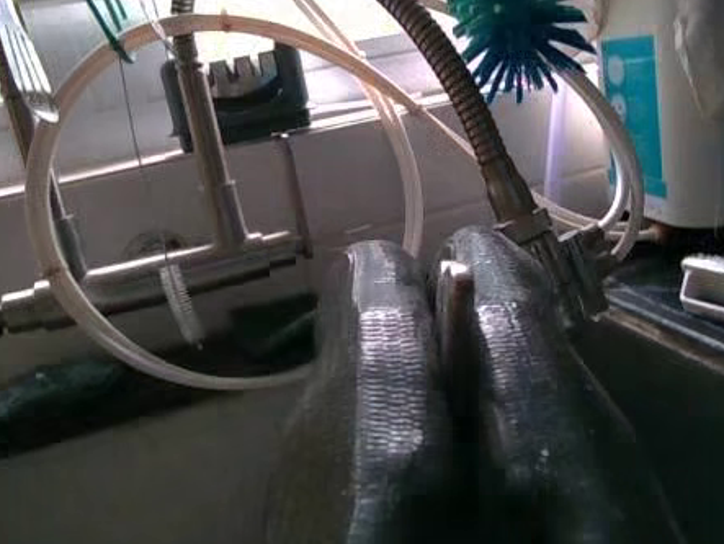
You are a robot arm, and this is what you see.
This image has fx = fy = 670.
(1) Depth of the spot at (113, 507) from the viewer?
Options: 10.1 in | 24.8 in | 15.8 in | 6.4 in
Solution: 15.8 in
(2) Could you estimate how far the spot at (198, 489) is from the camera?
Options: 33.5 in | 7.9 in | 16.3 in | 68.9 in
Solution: 16.3 in
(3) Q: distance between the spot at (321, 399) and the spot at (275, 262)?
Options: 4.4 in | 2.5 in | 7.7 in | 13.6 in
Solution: 13.6 in
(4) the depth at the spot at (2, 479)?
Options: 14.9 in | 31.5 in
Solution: 14.9 in
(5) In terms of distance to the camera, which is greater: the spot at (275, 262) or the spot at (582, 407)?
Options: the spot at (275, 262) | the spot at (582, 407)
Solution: the spot at (275, 262)
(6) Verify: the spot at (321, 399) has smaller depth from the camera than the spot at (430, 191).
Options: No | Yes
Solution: Yes
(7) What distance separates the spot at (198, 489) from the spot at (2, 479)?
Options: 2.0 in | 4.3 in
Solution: 4.3 in
